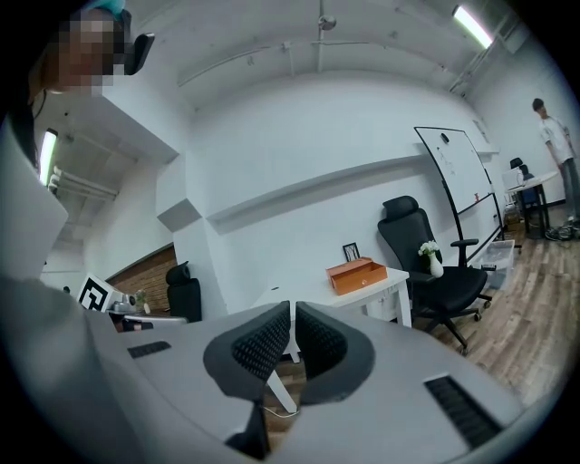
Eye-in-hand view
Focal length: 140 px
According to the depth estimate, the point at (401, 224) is 40.7 inches from the camera.
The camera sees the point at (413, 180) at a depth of 46.4 inches.
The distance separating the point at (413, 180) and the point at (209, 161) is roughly 85.9 inches.
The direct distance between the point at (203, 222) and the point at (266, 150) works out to 33.2 inches.
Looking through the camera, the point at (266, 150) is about 44.0 inches away.
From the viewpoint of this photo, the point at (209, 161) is 45.1 inches away.
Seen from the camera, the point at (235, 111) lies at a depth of 47.5 inches.
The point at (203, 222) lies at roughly 41.7 inches from the camera.
